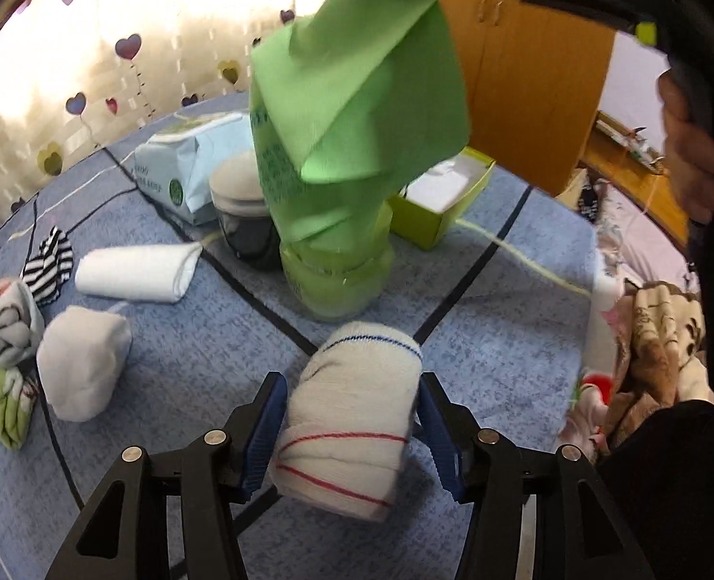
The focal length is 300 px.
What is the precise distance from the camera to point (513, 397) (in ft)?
0.453

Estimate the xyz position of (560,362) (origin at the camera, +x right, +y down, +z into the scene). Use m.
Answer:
(0.130, 0.044, 0.152)

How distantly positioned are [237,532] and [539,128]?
112.7 cm

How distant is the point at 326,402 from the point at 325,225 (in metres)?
0.065

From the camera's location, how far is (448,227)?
21.8cm

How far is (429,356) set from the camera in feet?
0.507

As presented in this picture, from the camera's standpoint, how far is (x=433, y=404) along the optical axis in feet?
0.306

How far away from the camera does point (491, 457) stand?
6.3 cm

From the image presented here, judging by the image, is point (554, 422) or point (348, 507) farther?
point (554, 422)

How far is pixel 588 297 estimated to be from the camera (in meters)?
0.194

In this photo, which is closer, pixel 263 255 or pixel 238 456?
pixel 238 456

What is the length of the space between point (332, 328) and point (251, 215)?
76mm

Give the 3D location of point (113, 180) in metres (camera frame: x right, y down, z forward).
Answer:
(-0.316, -0.149, 0.269)

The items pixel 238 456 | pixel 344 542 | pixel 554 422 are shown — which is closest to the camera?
pixel 238 456

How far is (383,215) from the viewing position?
13.6 cm

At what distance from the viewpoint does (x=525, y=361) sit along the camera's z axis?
0.153m

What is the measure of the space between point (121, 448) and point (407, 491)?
0.145 m

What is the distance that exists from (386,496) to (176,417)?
106 mm

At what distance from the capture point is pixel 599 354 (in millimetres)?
161

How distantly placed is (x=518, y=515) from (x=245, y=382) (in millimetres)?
130

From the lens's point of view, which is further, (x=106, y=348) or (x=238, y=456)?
(x=106, y=348)

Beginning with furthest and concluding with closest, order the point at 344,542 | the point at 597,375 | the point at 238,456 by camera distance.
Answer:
1. the point at 597,375
2. the point at 344,542
3. the point at 238,456

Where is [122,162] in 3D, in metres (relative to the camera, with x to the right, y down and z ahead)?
(-0.345, -0.197, 0.306)
